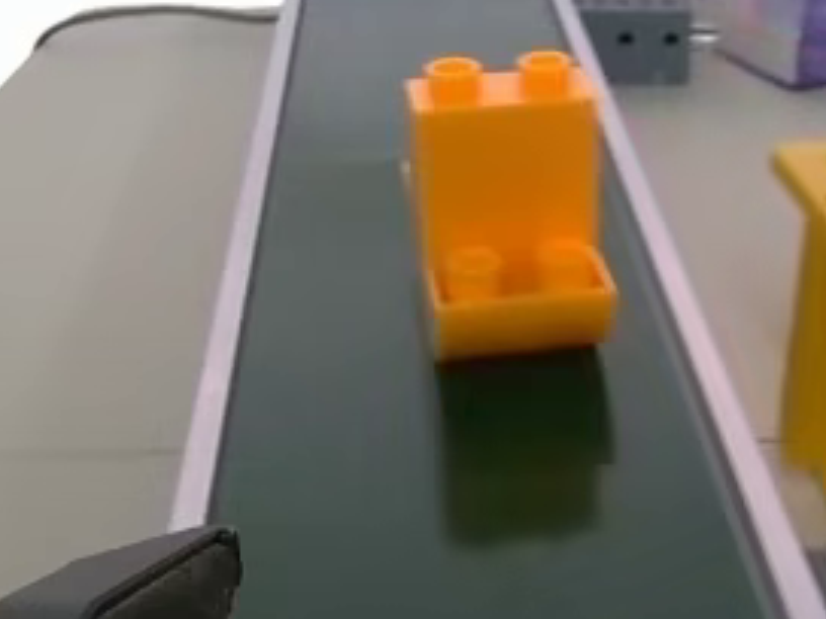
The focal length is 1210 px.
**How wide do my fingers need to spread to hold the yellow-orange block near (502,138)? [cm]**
3.0 centimetres

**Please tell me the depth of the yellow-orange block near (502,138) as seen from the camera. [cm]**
19.5 centimetres

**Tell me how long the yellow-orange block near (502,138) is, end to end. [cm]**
4.6 centimetres

